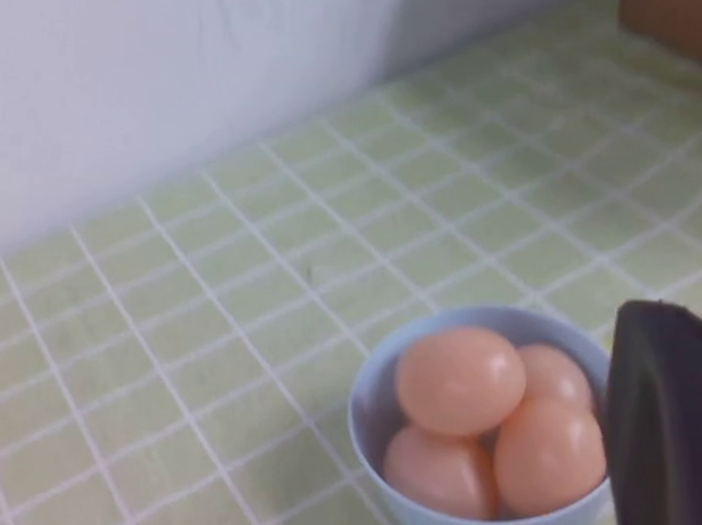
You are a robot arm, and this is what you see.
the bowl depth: 43.8 cm.
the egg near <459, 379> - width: 5.2 cm.
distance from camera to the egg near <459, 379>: 38.8 cm.
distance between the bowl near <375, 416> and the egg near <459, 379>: 6.5 cm.
